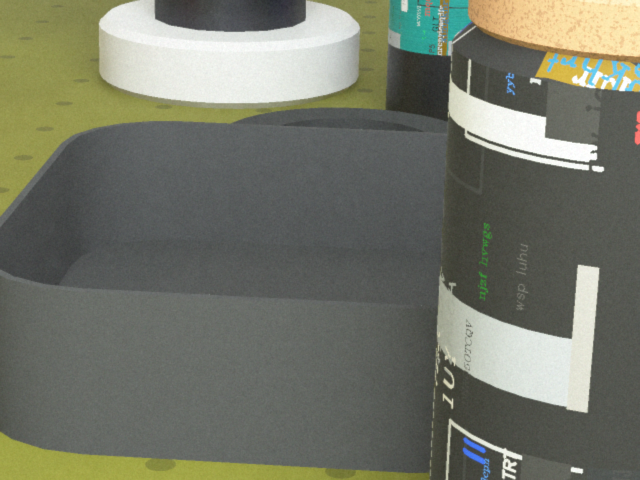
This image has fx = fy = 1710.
So how far is the point at (513,403) from the bin at (222,347)? Reply in plain English.
Answer: Best guess: 10.6 cm.
Which one is more in the foreground, the point at (463,335) or the bin at (222,347)? Reply in plain English.
Answer: The point at (463,335) is nearer the lens.
Does the point at (318,214) sit beyond the 100 cm mark from the camera? (Y/N)
Answer: N
Give me the direct distance from the point at (515,289) to the point at (318,214). Reply in plain English.
Answer: roughly 27.3 cm
Measure the point at (463,335) to the point at (325,282), straight line. Reply in plain English.
Answer: About 21.8 cm.
Tell me if the point at (513,403) is nearer to the camera than 100 cm. (Y/N)
Answer: Y
Which is the closer of the two, the point at (325,282) or the point at (96,442)? Reply in plain English.
Answer: The point at (96,442) is closest.
